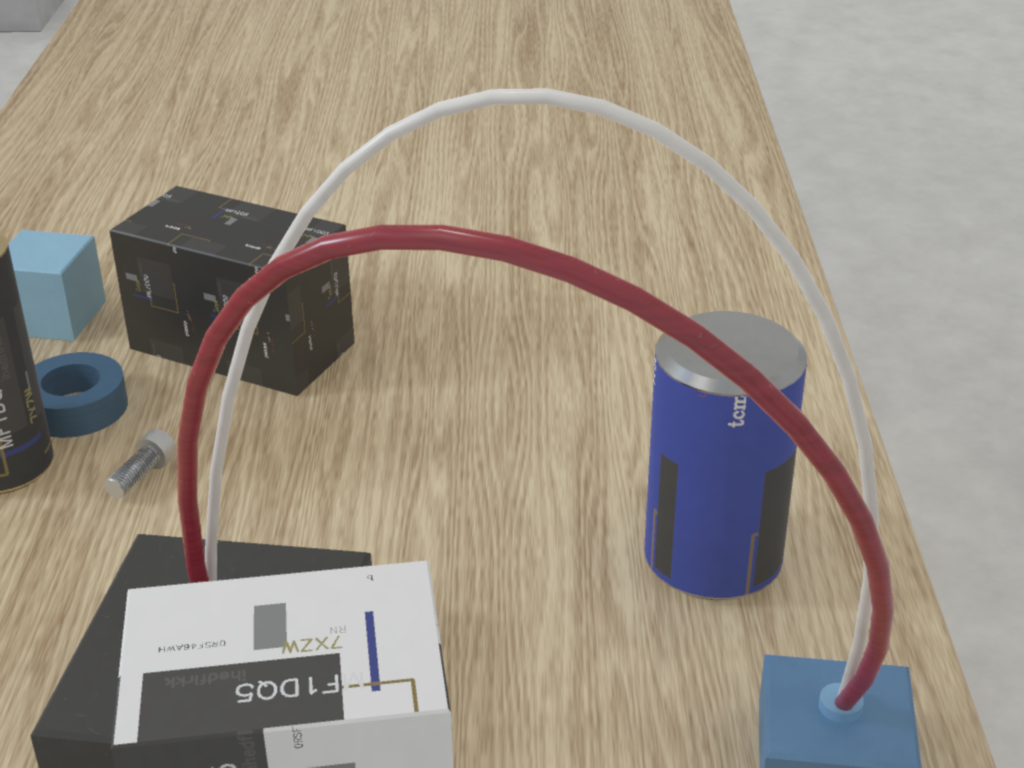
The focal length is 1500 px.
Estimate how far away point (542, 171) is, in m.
1.080
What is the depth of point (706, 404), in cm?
63.4
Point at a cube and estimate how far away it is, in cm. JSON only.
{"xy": [57, 282], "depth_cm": 86.8}
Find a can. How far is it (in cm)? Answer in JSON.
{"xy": [720, 462], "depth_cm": 64.9}
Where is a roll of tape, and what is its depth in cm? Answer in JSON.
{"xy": [86, 405], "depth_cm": 80.2}
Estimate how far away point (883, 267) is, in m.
2.269
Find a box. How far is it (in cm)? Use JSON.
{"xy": [205, 266], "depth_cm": 81.9}
